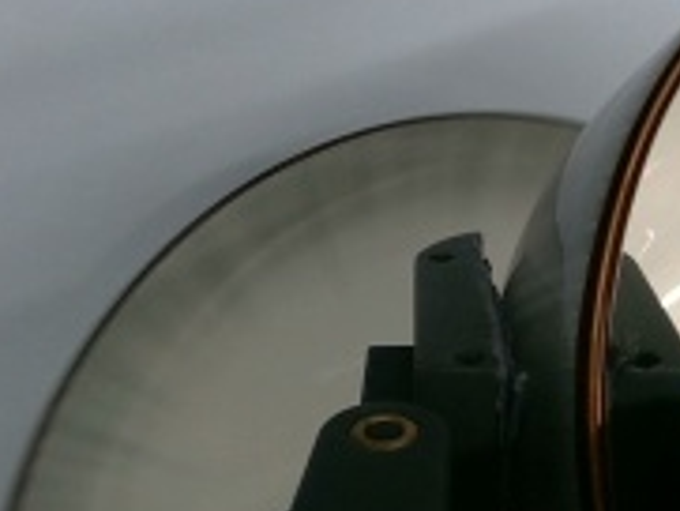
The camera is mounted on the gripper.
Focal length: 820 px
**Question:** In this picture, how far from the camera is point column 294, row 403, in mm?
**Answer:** Estimated at 167 mm.

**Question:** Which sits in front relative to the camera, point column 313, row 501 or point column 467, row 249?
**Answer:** point column 313, row 501

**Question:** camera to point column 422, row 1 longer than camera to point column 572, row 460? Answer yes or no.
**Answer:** Yes.

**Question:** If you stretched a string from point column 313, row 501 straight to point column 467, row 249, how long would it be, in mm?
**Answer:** About 51 mm.

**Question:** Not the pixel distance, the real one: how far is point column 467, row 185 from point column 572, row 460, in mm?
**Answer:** roughly 114 mm

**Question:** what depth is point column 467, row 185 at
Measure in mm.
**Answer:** Depth: 179 mm.

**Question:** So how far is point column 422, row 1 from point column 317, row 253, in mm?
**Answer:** About 80 mm apart.

